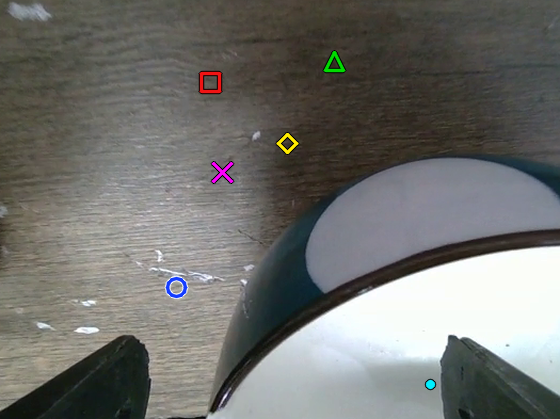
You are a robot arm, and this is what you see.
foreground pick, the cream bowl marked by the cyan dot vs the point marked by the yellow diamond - the point marked by the yellow diamond
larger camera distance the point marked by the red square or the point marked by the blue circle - the point marked by the blue circle
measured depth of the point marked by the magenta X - 12.0 cm
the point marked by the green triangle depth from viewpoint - 10.4 cm
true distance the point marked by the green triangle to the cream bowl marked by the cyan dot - 11.0 cm
